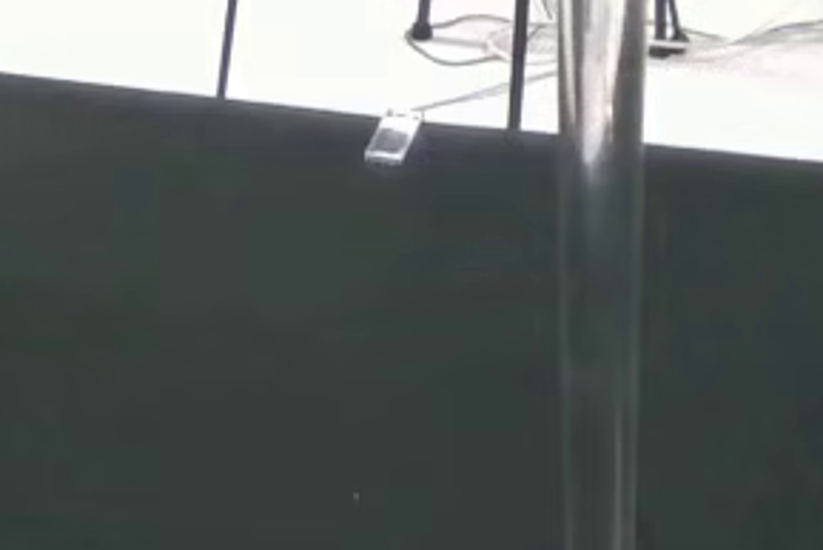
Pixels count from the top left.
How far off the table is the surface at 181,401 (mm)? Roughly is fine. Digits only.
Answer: 0
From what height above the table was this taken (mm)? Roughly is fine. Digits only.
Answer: 392
